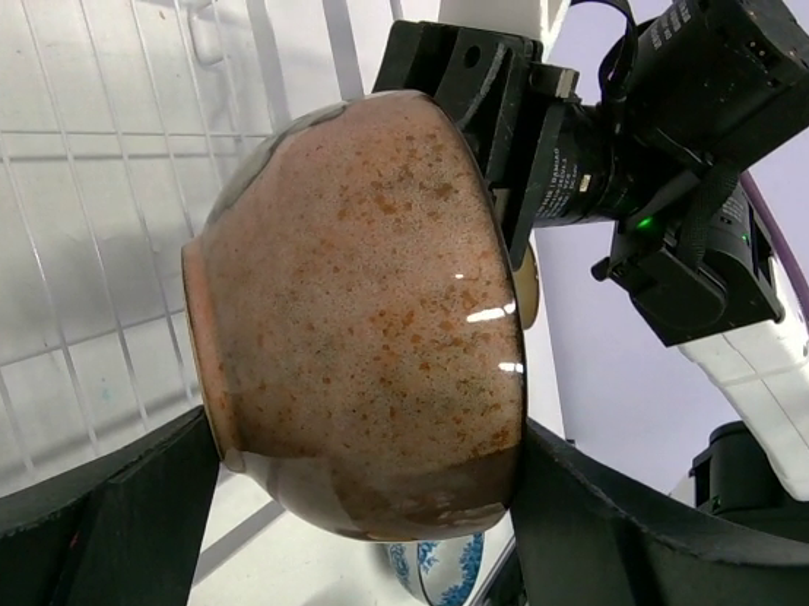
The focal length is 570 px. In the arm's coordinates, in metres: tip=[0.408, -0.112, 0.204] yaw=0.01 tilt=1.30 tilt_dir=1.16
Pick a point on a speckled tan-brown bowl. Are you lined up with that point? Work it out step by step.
Speckled tan-brown bowl: at (355, 321)
Spot straight below the gripper: (24, 435)
Gap right in the image: about -0.032 m (measured parallel to the ground, though from here the point appears right of the landing spot)
Gap up in the image: about 0.017 m
Image right, in the arm's axes = (cos(yaw), sin(yaw)) = (cos(0.01), sin(0.01)) = (1.000, 0.010)
Image up, in the arm's axes = (-sin(yaw), cos(yaw)) = (-0.010, 1.000)
Move = gap right * image right + gap up * image up = -0.032 * (1.000, 0.010) + 0.017 * (-0.010, 1.000) = (-0.032, 0.017) m
New position = tip + move = (0.408, -0.112) + (-0.032, 0.017) = (0.376, -0.095) m
Distance to move = sqrt((-0.032)^2 + 0.017^2) = 0.036 m
Lined up (within 0.02 m)? 0.036 >= 0.02, so no
